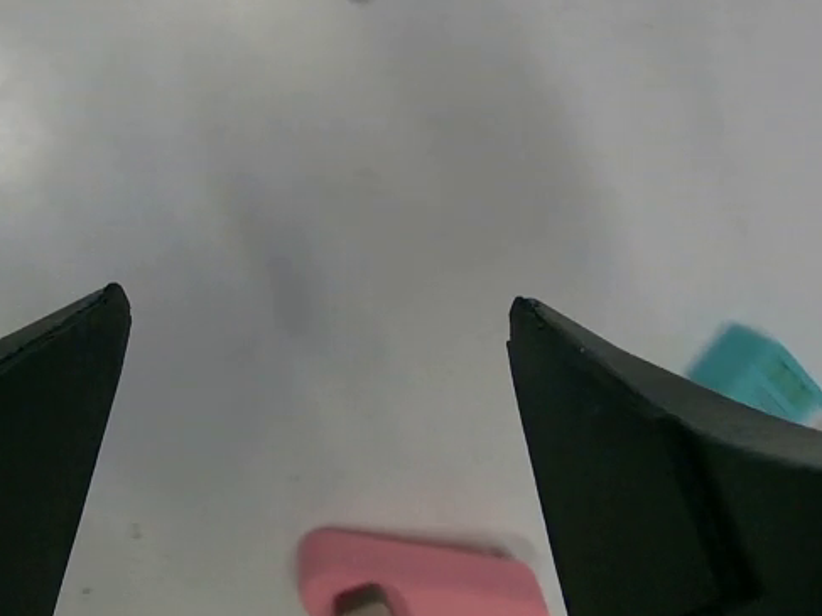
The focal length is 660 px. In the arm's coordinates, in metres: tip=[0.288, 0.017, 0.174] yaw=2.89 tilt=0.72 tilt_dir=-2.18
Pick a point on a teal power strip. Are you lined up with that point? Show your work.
Teal power strip: at (745, 365)
Going straight down, the gripper lands at: (227, 194)
Error right in the picture ≈ 0.280 m
Error up in the picture ≈ -0.100 m
Picture right, in the arm's axes = (cos(yaw), sin(yaw)) = (cos(2.89), sin(2.89)) = (-0.969, 0.249)
Picture up, in the arm's axes = (-sin(yaw), cos(yaw)) = (-0.249, -0.969)
Move = error right · picture right + error up · picture up = 0.280 · (-0.969, 0.249) + (-0.100) · (-0.249, -0.969) = (-0.246, 0.167) m
New position = tip + move = (0.288, 0.017) + (-0.246, 0.167) = (0.042, 0.184) m
Distance to move = √((-0.246)² + 0.167²) = 0.297 m
Lined up (within 0.02 m)? 0.297 ≥ 0.02, so no
